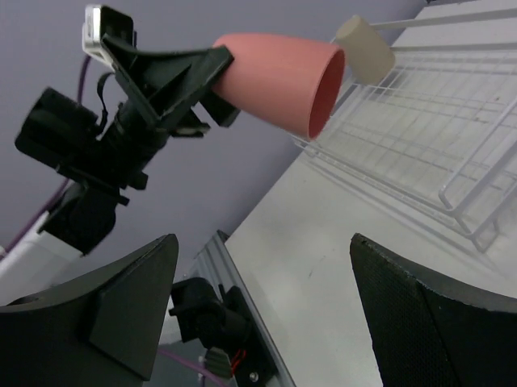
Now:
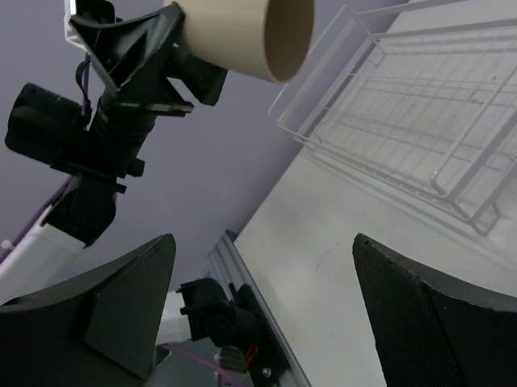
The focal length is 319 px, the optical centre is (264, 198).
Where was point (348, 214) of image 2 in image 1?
[345, 222]
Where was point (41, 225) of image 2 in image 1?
moved
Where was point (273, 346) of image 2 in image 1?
[261, 350]
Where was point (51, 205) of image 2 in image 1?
moved
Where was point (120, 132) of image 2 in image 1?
moved
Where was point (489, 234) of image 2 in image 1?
[488, 250]
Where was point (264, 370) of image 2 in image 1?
[251, 375]
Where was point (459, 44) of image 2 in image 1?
[465, 64]
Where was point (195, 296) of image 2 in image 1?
[184, 296]
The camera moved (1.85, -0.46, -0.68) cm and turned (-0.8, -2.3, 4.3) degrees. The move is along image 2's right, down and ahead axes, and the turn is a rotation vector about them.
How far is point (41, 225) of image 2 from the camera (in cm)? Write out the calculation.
Match in image 1: it moved, so can't triangulate
Depth ≈ 34.1 cm
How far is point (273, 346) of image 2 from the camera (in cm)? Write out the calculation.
Match in image 1: (261, 350)
Lens distortion: small
With the camera's turn undone = (261, 350) rotated by (0.8, 2.3, -4.3) degrees = (285, 344)
Shift in x = 285 - 273 = 12 px
Pixels from centre = 285 - 264 = 21 px
Depth = (focal length * move right - pixels from centre * move ahead) / shift = (319 * 1.85 - 21 * (-0.68)) / 12 = (590.15 - (-14.28)) / 12 = 604.43 / 12 = 50.4 cm
